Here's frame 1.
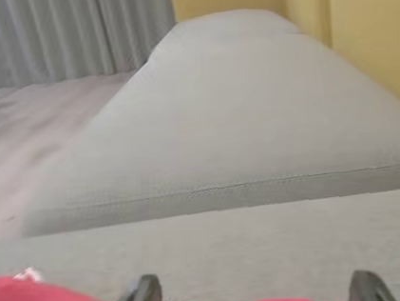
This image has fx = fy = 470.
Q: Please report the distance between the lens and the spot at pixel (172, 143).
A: Close to 0.63 meters.
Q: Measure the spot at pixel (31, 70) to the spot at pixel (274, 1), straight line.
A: Best guess: 2.03 meters.
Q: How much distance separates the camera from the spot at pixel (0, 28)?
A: I'd estimate 3.74 meters.
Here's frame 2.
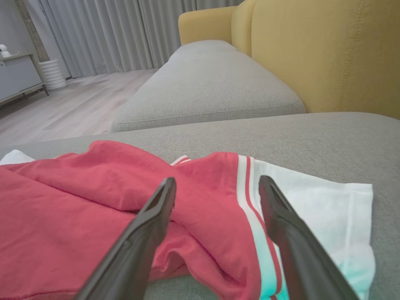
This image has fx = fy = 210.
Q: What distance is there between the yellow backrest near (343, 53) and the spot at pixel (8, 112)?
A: The distance is about 2.97 meters.
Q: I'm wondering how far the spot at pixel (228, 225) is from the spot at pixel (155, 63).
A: Just about 3.76 meters.
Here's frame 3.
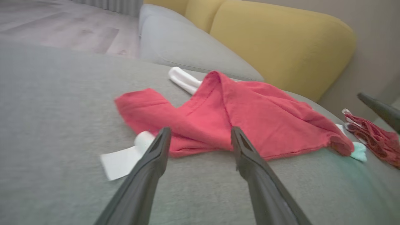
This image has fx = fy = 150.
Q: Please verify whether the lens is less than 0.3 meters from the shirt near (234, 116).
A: yes
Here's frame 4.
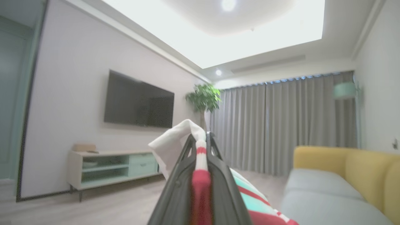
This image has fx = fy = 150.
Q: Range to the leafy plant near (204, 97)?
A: Roughly 3.34 meters from the viewpoint.
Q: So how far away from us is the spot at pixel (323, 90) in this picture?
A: Roughly 2.92 meters.
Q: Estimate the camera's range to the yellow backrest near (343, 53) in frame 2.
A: That's 0.43 meters.
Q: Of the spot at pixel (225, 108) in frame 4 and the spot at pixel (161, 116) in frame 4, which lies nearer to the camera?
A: The spot at pixel (161, 116) in frame 4 is the nearer one.
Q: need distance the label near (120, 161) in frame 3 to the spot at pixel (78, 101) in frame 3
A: About 0.10 meters.
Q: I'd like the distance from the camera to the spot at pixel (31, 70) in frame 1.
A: Around 3.82 meters.
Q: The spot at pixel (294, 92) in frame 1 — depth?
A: About 0.76 meters from the camera.
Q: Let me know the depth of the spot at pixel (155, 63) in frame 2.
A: The depth is 3.53 meters.
